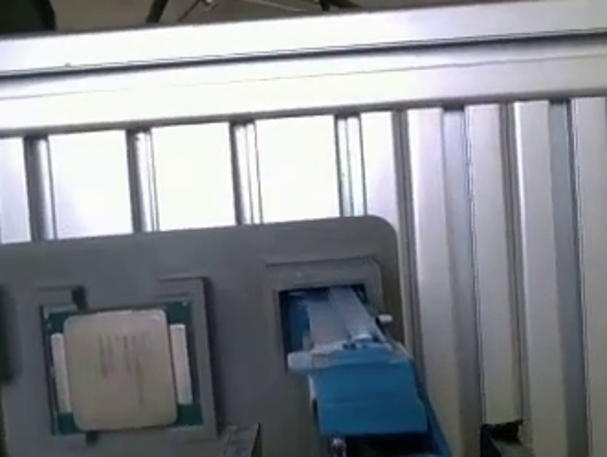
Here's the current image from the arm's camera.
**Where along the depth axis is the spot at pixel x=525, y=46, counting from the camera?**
Somewhere near 11.2 in.

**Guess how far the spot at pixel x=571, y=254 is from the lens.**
Somewhere near 11.1 in.

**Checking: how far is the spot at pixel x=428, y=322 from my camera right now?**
That's 10.9 in.

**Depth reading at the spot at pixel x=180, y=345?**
About 10.3 in.

